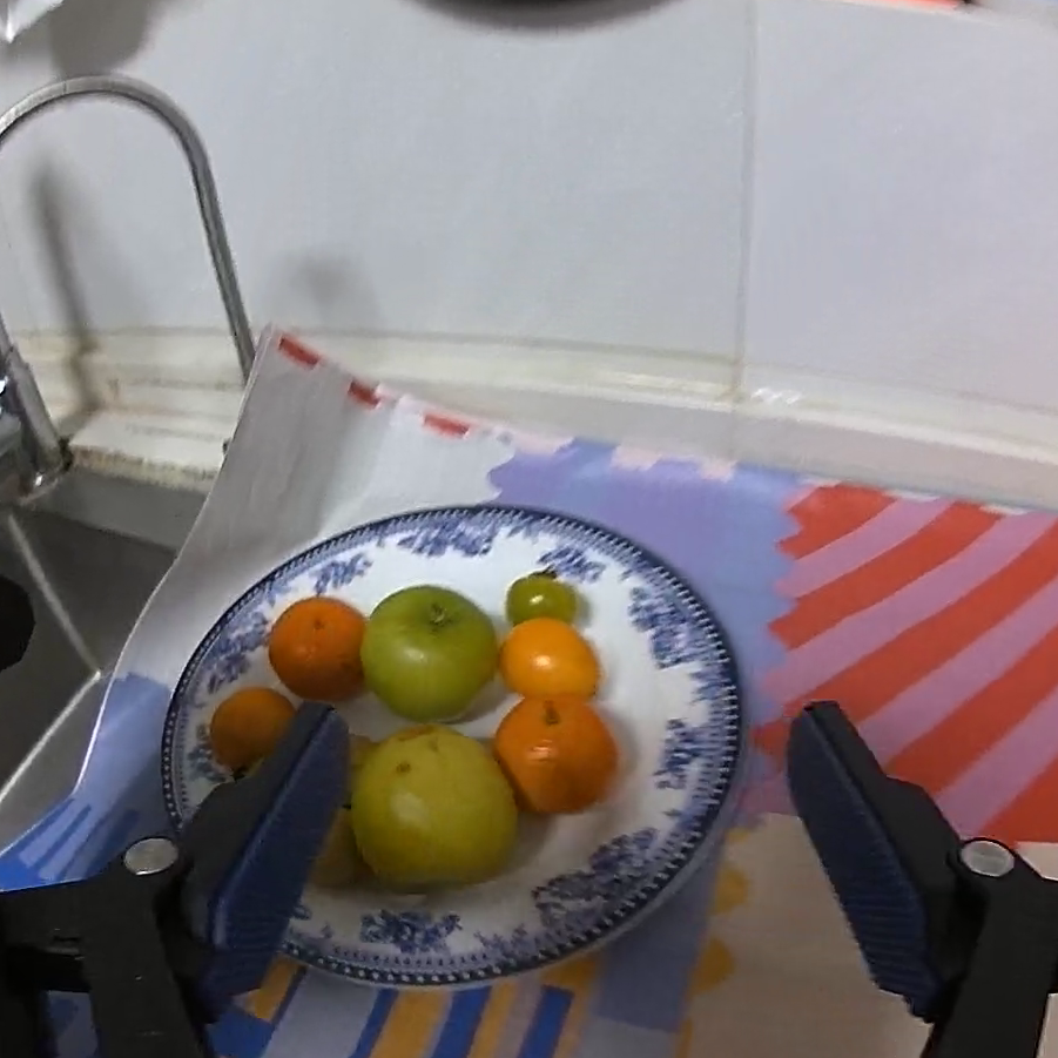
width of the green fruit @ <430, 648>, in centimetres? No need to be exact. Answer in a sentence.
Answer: The width across the green fruit @ <430, 648> works out to 5 cm.
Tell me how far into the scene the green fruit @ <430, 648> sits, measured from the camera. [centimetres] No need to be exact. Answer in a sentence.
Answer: The estimated depth of the green fruit @ <430, 648> from the camera is 24 cm.
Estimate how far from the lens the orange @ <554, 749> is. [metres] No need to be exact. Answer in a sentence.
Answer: In this image, the depth of the orange @ <554, 749> is roughly 0.21 m.
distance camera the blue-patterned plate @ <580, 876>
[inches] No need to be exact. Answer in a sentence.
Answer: The distance from the camera to the blue-patterned plate @ <580, 876> is 8 in.
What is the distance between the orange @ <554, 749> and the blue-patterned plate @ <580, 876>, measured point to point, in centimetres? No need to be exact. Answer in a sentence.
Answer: The orange @ <554, 749> and the blue-patterned plate @ <580, 876> are 4 cm apart.
